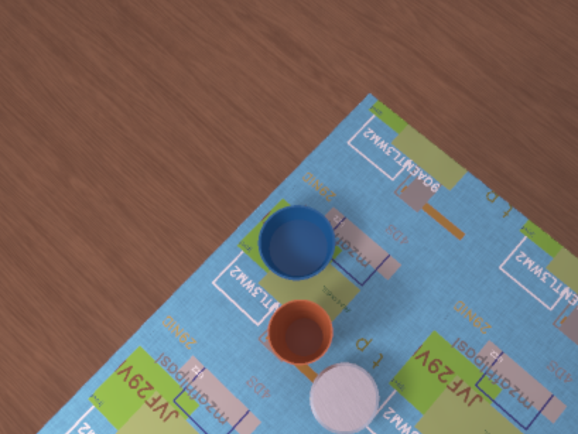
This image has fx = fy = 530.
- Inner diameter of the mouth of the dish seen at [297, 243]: 95mm
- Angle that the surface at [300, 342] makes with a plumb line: 90 degrees
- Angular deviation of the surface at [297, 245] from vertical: 90 degrees
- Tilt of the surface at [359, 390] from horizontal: 0 degrees
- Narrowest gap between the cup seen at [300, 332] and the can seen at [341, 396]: 18mm
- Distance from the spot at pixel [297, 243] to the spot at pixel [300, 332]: 121mm
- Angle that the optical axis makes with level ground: 72 degrees
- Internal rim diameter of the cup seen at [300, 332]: 73mm
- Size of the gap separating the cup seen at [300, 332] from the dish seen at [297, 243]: 38mm
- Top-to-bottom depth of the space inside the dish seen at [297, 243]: 30mm
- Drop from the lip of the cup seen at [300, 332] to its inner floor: 74mm
